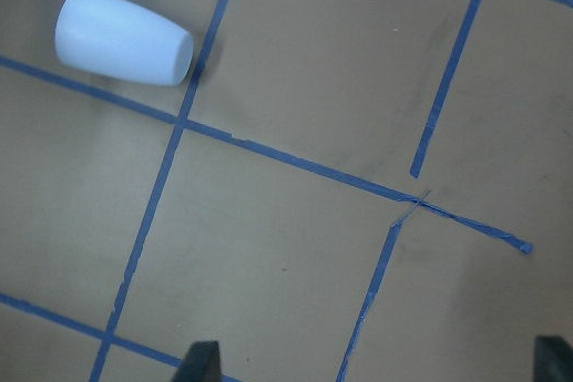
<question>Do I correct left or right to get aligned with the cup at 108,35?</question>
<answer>Easy: left.</answer>
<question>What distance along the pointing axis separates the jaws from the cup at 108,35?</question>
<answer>It's 317 millimetres.</answer>
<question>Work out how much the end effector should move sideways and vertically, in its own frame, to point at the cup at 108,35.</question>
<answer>It's 220 millimetres left and 142 millimetres up.</answer>
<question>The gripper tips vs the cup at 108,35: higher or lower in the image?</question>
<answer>In the image, the gripper tips appear lower than the cup at 108,35.</answer>
